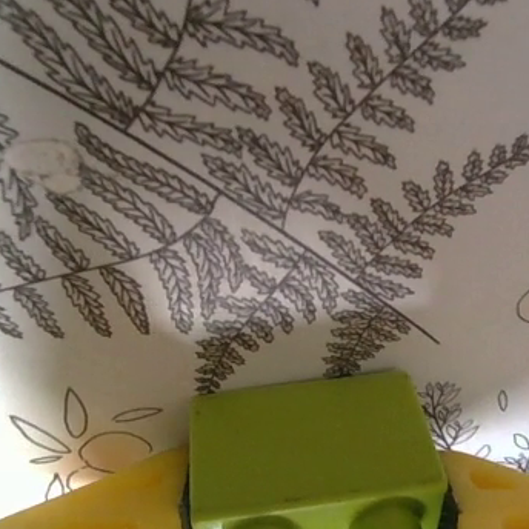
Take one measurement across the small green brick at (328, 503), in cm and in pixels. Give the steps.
Actual size: about 3.2 cm
Opposite edges: (191, 519), (444, 490)
Size in the image = sqrt((444 - 191)^2 + (519 - 490)^2) = 255 px
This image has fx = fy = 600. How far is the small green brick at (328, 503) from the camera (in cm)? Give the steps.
Distance from the camera = focal length * actual size / size in the image = 600 * 3.2 / 255 = 7.5 cm
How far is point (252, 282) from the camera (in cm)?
7.4
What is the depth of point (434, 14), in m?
0.058
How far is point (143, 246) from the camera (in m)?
0.068
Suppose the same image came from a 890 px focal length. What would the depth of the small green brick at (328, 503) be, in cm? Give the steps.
Distance from the camera = focal length * actual size / size in the image = 890 * 3.2 / 255 = 11.2 cm
